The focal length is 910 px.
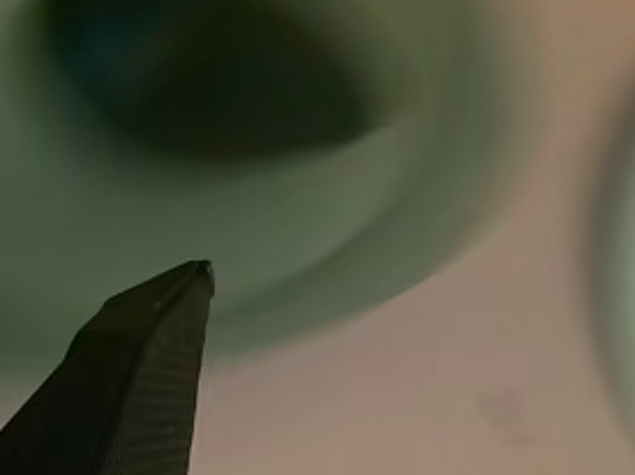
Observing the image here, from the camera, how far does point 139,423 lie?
0.096 meters

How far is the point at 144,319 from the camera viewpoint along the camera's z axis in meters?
0.104

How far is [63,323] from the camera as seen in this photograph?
0.856 ft

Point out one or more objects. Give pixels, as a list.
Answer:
- avocado (202, 63)

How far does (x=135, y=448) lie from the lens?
94 millimetres

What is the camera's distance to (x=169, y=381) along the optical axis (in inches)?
4.18
